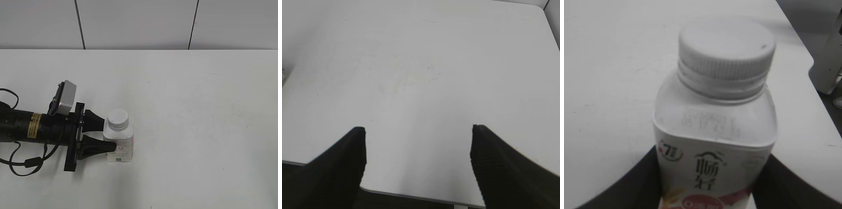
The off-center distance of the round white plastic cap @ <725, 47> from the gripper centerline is 0.6 centimetres right.
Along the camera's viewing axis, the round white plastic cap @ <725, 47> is 7.7 centimetres out.
